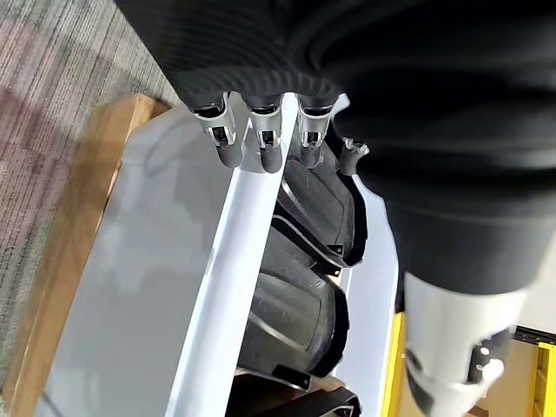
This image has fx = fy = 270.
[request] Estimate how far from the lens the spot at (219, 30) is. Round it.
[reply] 0.06 m
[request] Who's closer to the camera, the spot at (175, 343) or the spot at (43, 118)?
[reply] the spot at (175, 343)
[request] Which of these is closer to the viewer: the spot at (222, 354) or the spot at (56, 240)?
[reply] the spot at (222, 354)
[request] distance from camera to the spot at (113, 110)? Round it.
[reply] 0.45 m
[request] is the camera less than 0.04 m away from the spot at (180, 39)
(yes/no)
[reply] no
